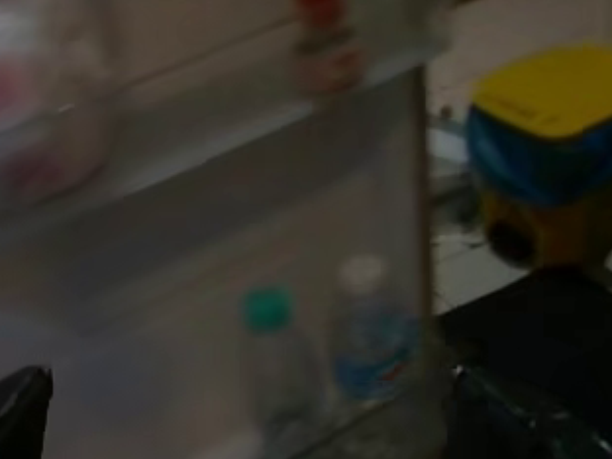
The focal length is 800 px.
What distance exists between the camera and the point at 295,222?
43.1 cm

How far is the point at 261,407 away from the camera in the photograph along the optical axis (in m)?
0.458

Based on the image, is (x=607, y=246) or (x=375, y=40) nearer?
(x=375, y=40)

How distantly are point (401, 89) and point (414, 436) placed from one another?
0.744 feet

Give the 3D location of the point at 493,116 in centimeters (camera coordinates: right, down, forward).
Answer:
(20.8, -12.4, 93.1)

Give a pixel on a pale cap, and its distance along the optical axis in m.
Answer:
(363,275), 0.454 m

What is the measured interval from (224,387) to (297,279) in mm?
77

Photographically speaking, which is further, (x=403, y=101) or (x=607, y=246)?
(x=607, y=246)

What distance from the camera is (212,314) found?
0.429 meters

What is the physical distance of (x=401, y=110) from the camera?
43.3cm

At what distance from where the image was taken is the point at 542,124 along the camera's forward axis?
0.903m

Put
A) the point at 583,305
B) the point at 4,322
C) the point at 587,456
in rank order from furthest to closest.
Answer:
the point at 583,305, the point at 4,322, the point at 587,456

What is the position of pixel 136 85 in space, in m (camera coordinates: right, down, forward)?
(-0.078, -0.066, 0.366)

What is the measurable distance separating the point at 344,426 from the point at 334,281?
3.61 inches

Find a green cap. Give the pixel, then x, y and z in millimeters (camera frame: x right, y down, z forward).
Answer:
(265, 308), at (-21, 42, 414)

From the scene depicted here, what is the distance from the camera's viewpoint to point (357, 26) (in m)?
0.379

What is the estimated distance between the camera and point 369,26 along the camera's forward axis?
383 millimetres

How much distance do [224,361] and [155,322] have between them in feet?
0.186

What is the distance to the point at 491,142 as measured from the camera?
940 mm
